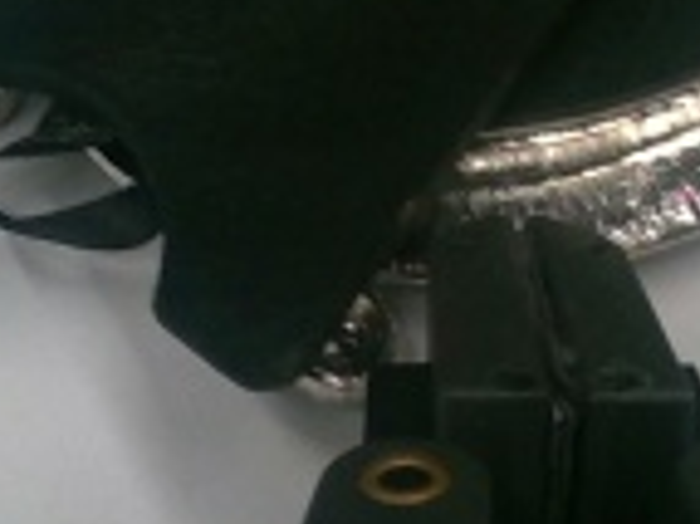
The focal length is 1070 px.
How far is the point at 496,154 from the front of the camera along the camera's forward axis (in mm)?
100

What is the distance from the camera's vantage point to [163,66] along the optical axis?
0.325 feet

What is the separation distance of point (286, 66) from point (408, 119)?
13 mm

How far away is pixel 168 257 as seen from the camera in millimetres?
90

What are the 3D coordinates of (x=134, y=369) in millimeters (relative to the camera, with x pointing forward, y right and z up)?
(115, -23, -11)

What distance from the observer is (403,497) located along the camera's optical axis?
0.217 ft

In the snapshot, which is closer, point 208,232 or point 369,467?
point 369,467

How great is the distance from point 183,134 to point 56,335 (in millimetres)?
33

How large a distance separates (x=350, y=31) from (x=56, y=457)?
0.171 ft

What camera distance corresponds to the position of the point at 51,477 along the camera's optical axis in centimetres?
11.0

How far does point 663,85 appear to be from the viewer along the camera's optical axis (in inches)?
4.09

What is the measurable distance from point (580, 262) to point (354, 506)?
0.035m

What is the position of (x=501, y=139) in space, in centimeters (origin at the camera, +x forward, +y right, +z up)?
(10.1, 1.5, 1.2)

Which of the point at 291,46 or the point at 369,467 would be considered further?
the point at 291,46

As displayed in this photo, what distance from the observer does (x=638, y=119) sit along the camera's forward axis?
4.02 inches

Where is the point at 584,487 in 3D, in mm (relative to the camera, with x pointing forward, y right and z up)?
(72, 16, -15)

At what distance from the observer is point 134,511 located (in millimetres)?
107

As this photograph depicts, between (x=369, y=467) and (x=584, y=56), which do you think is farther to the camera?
(x=584, y=56)

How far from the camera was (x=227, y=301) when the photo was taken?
0.294ft

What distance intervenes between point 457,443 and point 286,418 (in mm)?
34

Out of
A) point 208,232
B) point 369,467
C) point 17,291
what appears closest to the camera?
point 369,467

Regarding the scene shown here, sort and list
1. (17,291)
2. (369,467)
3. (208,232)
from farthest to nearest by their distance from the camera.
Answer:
(17,291) > (208,232) > (369,467)

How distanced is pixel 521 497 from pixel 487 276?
0.068 ft
